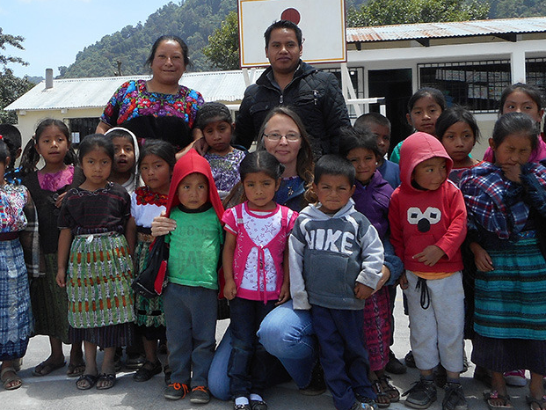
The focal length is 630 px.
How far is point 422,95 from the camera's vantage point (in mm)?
4245

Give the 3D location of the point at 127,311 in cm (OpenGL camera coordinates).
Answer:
(-85, -62, -361)

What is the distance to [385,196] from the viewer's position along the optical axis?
3.57m

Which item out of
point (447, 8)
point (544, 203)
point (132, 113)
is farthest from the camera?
point (447, 8)

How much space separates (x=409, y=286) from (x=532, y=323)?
0.59 meters

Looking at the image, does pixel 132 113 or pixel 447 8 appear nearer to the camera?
pixel 132 113

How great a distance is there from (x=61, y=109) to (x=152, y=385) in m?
18.9

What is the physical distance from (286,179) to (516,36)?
13.1 metres

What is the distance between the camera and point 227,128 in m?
3.79

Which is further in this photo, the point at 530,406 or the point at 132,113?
the point at 132,113

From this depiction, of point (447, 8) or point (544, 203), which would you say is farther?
point (447, 8)

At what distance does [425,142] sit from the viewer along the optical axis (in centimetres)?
332

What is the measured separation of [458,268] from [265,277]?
0.98m

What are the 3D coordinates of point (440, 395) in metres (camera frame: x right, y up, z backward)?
(0.90, -1.03, -3.62)

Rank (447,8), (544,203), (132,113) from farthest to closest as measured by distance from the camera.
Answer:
(447,8) → (132,113) → (544,203)

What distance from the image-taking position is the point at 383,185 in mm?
3613

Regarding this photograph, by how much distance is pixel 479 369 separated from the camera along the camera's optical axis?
386 cm

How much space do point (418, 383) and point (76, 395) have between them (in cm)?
186

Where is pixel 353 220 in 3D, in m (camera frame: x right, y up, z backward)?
(0.40, -0.08, -3.28)

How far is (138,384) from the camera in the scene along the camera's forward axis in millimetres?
3684

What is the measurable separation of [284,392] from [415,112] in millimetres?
1958

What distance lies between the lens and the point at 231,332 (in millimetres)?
3441

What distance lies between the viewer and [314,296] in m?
3.29
